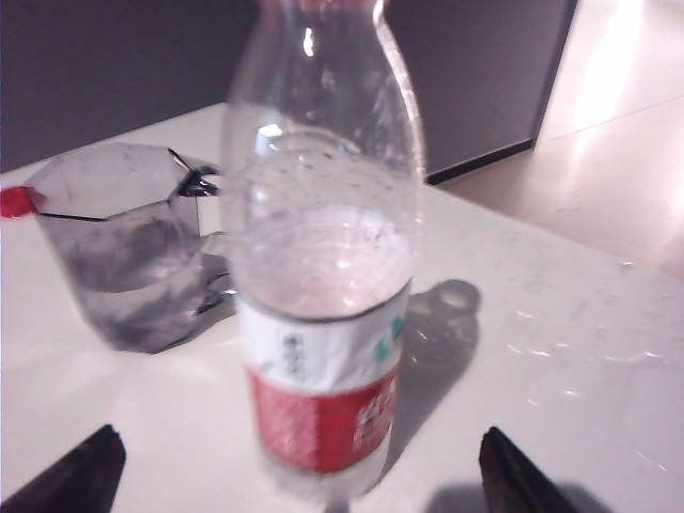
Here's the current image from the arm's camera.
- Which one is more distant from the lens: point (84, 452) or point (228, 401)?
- Point (228, 401)
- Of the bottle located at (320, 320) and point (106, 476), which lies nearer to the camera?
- Point (106, 476)
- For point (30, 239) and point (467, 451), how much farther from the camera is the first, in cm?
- 12.7 cm
